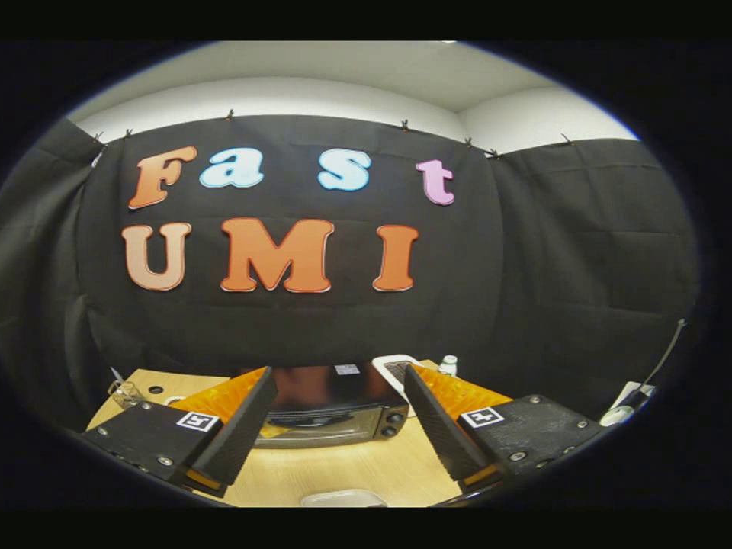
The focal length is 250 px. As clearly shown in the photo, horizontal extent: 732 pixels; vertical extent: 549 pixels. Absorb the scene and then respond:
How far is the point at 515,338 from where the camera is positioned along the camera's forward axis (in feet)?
3.473

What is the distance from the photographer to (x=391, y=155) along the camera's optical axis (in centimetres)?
91.6

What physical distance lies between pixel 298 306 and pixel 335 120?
879 mm

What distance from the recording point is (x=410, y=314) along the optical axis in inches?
39.52

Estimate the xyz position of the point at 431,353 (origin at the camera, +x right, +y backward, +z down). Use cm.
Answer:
(31.1, -106.4, 40.9)

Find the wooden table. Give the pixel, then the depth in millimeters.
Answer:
(371,468), 369 millimeters

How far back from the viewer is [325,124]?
826mm

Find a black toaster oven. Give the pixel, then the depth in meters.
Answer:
(332,412), 0.419 meters

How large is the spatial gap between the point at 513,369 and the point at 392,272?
877mm

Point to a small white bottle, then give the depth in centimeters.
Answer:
(449, 364), 65.8 centimeters

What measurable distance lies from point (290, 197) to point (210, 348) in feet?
2.306

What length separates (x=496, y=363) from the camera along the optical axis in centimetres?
112.2

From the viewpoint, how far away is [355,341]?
36.87 inches

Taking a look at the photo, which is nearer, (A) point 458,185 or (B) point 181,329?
(B) point 181,329

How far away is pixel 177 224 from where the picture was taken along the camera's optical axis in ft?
2.220

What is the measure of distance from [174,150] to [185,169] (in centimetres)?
13.3

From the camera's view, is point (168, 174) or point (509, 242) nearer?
point (168, 174)

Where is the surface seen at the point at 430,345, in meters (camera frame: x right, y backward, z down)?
(0.297, -1.057, 0.363)

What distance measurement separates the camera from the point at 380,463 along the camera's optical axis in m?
0.389
